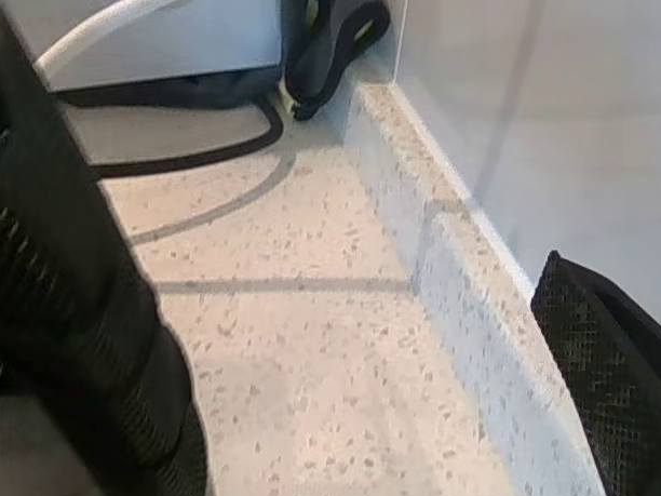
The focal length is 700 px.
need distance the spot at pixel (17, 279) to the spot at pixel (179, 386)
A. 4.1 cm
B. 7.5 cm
A. 4.1 cm
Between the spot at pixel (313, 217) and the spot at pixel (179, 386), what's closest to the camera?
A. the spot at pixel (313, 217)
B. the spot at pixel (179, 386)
B. the spot at pixel (179, 386)
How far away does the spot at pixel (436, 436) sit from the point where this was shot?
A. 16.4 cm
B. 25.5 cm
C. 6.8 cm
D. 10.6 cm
B. 25.5 cm
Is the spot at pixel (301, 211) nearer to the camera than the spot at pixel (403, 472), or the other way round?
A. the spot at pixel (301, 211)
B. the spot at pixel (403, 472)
B. the spot at pixel (403, 472)
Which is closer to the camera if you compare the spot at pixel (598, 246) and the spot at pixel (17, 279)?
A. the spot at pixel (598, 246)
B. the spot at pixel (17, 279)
B. the spot at pixel (17, 279)
